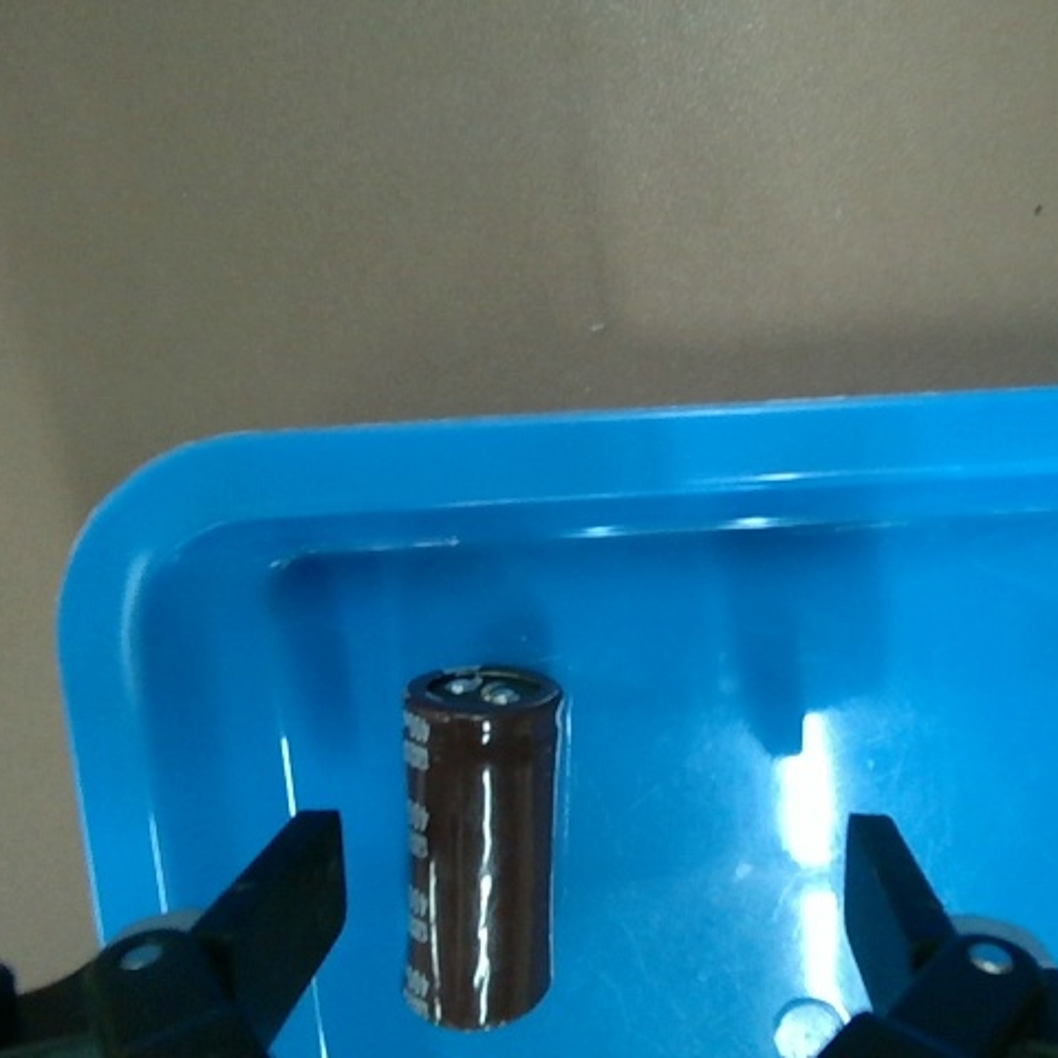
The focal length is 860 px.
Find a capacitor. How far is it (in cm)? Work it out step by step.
Position in the image: (481, 847)
Edges: (411, 848), (552, 848)
Size in pixels = 552 - 411 = 141 px
Physical size ≈ 2.6 cm
Distance = focal length × physical size / size in pixels = 860 × 2.6 / 141 = 15.9 cm
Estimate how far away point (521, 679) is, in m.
0.168
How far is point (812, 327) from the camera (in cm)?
16.9
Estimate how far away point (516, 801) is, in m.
0.154
